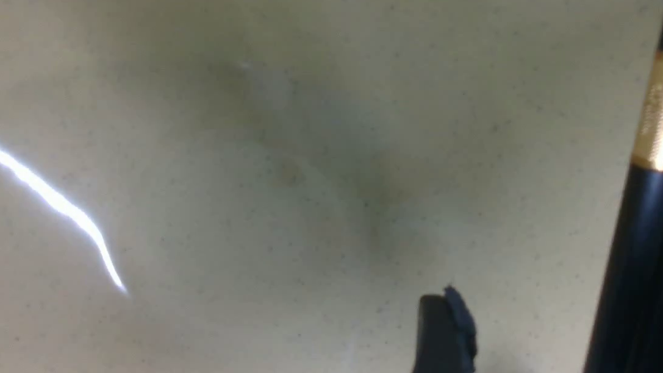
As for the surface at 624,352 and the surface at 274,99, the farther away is the surface at 274,99.
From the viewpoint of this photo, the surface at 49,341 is 20 cm away.
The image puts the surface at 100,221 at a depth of 19 cm.
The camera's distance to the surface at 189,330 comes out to 20 cm.
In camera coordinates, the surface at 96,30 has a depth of 16 cm.
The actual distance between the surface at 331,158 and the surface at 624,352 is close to 11 cm.
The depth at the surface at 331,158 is 18 cm.
